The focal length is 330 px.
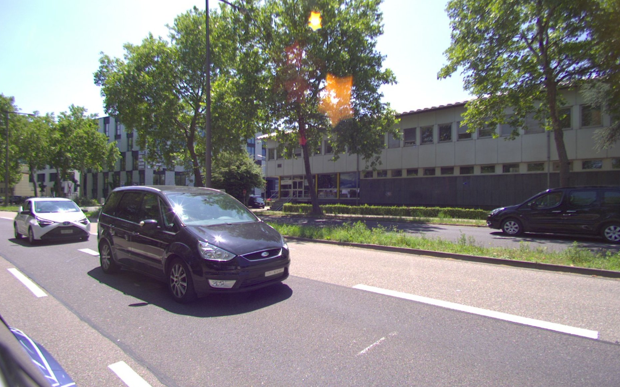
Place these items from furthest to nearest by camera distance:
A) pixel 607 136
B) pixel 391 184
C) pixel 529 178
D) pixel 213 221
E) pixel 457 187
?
pixel 391 184 > pixel 457 187 > pixel 529 178 > pixel 607 136 > pixel 213 221

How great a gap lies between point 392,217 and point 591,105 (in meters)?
15.8

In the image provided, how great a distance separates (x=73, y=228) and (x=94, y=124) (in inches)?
2345

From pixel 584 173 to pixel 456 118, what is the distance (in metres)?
8.93

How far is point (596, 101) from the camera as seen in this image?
61.4 feet

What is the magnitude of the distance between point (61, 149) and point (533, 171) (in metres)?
62.8

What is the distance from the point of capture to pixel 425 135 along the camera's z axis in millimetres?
31633

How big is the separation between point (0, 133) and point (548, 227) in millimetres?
57742

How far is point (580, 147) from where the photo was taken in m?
21.4

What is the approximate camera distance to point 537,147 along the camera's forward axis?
2285 centimetres

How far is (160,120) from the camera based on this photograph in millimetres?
31301

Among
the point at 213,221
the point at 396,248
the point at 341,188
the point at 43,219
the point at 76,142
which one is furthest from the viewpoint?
the point at 76,142

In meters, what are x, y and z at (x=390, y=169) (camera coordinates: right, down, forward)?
(7.32, -2.13, 30.11)

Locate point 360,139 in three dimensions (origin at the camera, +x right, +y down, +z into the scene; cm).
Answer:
(299, -314, 1974)

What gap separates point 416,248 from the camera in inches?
340

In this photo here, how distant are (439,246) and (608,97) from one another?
15448 mm

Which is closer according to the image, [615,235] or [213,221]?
[213,221]

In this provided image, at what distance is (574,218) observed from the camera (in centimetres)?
1073

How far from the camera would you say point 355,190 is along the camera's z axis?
110ft

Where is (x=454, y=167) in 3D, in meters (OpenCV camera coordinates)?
(11.66, -2.04, 26.95)

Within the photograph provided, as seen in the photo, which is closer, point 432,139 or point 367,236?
point 367,236

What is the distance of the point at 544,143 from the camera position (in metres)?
22.6

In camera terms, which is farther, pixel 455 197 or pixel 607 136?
pixel 455 197
